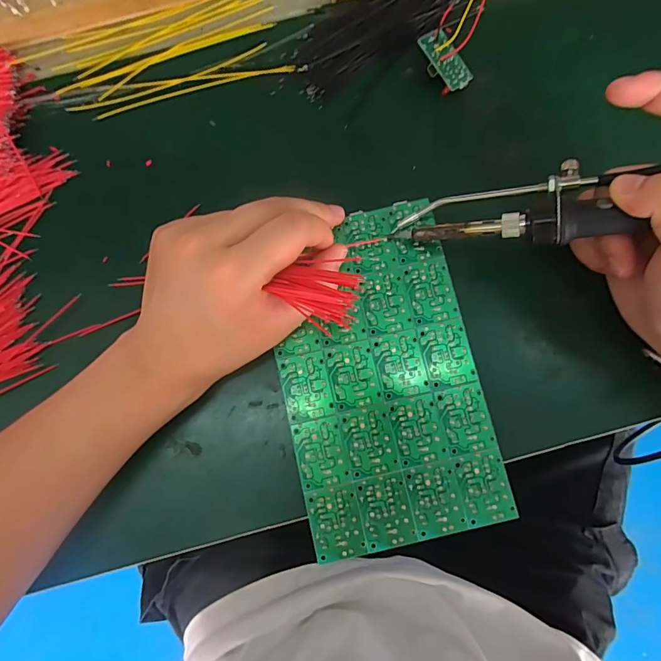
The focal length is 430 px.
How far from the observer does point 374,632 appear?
12.88 inches

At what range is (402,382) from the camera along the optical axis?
23.0 cm

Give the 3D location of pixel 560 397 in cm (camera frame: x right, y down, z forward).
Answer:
(12.9, 3.8, 24.2)

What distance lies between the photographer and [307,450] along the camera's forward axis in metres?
0.226

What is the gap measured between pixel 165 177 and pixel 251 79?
0.083 meters

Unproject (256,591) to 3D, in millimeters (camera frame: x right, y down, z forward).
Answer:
(-65, 228, 380)

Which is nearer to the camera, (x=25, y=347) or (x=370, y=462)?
(x=370, y=462)

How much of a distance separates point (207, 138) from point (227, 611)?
37.5 centimetres

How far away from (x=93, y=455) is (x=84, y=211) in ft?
0.483

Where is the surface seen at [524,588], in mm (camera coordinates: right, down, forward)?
(177, 235, 396)

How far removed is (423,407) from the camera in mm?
228

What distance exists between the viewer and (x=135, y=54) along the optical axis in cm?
27.9

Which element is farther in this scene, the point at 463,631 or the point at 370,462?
the point at 463,631

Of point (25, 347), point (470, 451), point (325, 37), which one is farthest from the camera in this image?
point (325, 37)

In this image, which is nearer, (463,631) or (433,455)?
(433,455)

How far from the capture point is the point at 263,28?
0.921 feet

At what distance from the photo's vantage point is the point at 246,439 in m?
0.241

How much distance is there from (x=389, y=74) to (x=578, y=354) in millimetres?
204

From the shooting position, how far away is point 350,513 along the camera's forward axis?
0.219 meters

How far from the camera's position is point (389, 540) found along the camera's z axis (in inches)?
8.52

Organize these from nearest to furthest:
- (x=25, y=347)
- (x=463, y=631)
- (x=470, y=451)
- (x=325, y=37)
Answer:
(x=470, y=451) < (x=25, y=347) < (x=325, y=37) < (x=463, y=631)

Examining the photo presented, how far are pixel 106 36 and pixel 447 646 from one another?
1.561ft

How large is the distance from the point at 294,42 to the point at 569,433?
28.8 centimetres
